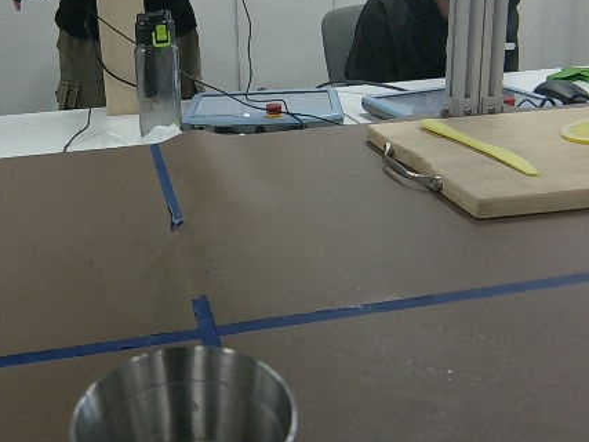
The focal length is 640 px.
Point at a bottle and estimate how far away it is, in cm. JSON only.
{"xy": [156, 55], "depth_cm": 97.3}
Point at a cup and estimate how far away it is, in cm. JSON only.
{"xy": [193, 399], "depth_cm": 15.8}
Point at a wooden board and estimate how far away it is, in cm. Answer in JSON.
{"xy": [582, 176], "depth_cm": 53.8}
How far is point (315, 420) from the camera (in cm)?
29.9
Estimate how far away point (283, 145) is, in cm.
72.0
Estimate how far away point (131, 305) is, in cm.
40.5
